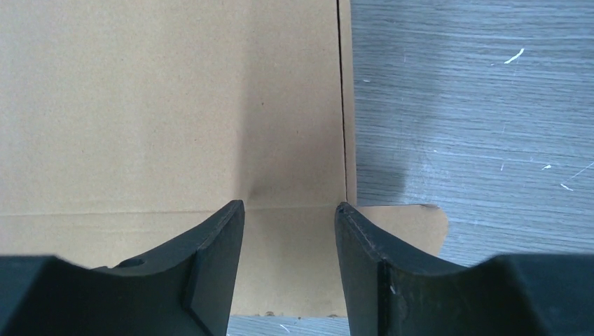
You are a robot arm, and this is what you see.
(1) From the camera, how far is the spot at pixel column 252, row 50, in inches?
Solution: 5.8 inches
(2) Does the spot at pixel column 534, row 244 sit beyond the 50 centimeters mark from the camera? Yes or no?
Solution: no
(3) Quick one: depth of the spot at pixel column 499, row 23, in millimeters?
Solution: 181 millimeters
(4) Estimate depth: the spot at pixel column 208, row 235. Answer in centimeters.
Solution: 9.8 centimeters
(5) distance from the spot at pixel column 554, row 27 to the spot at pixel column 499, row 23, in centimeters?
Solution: 3.0 centimeters
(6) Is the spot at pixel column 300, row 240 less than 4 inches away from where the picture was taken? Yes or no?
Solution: no
